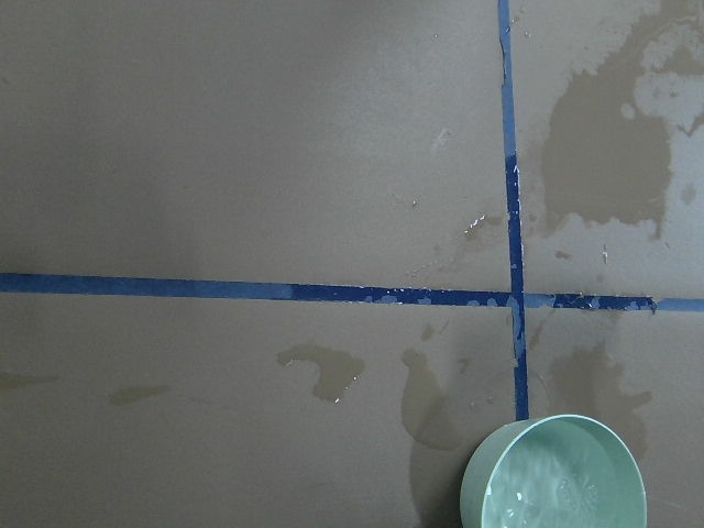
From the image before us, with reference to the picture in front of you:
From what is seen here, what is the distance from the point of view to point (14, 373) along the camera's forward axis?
0.256 metres

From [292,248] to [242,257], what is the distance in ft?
0.099

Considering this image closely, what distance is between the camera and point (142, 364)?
0.905 ft

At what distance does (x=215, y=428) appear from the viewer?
28.4 centimetres

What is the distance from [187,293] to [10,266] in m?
0.088

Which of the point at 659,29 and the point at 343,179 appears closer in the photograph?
the point at 343,179

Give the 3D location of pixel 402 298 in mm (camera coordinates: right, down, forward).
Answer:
(32, 20, 329)

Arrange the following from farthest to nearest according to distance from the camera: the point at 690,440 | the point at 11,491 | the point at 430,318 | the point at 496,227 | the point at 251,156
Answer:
the point at 690,440
the point at 496,227
the point at 430,318
the point at 251,156
the point at 11,491

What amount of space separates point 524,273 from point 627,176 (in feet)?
0.426

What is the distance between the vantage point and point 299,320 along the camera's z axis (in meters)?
0.306

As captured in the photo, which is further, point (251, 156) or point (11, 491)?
point (251, 156)

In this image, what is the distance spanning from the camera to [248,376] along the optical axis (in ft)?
0.961

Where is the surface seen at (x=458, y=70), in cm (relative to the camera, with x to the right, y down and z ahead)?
(7.5, -13.9, 36.4)

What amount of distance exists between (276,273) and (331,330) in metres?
0.048

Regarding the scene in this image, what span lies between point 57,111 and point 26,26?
1.95 inches

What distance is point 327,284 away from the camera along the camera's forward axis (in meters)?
0.314

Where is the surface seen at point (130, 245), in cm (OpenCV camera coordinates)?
(-12.2, -1.2, 28.1)

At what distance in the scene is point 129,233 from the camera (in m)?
0.281

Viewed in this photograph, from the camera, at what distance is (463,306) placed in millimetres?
343

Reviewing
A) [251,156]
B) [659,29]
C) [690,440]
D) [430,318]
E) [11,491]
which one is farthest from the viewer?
[659,29]

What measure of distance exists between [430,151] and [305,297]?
5.25 inches

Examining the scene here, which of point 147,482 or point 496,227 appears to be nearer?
point 147,482

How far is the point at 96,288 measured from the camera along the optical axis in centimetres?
27.3
